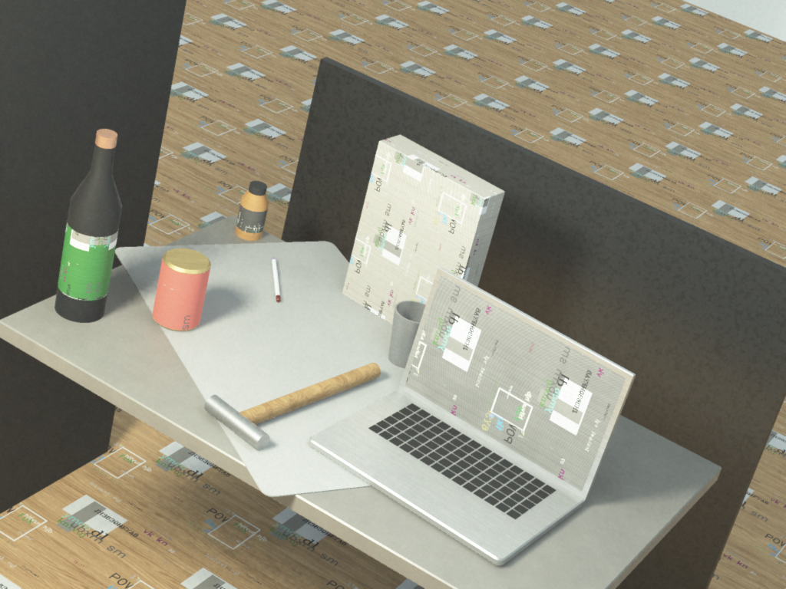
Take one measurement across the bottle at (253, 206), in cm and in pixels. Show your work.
Physical span ≈ 10.3 cm
Edge pixels: (247, 239), (259, 181)
Span in the image = √((259 - 247)² + (239 - 181)²) = 59 px
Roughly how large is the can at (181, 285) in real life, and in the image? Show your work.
Physical span ≈ 12.7 cm
Edge pixels: (173, 329), (189, 248)
Span in the image = √((189 - 173)² + (329 - 248)²) = 83 px
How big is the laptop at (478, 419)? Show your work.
Physical span ≈ 33.2 cm
Edge pixels: (418, 515), (541, 322)
Span in the image = √((541 - 418)² + (515 - 322)²) = 229 px
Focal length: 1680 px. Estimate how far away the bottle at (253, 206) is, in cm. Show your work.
Distance = focal length · physical span / span in the image = 1680 · 10.3 / 59 = 293.3 cm
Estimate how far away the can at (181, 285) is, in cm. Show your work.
Distance = focal length · physical span / span in the image = 1680 · 12.7 / 83 = 257.1 cm
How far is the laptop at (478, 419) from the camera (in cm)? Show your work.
Distance = focal length · physical span / span in the image = 1680 · 33.2 / 229 = 243.6 cm
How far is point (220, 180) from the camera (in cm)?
449.1
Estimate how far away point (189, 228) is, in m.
4.222
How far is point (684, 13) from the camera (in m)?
6.711
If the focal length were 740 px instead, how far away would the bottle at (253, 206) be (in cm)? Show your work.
Distance = focal length · physical span / span in the image = 740 · 10.3 / 59 = 129.2 cm
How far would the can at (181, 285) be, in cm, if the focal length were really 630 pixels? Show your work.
Distance = focal length · physical span / span in the image = 630 · 12.7 / 83 = 96.4 cm
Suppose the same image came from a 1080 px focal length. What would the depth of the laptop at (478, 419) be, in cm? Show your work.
Distance = focal length · physical span / span in the image = 1080 · 33.2 / 229 = 156.6 cm
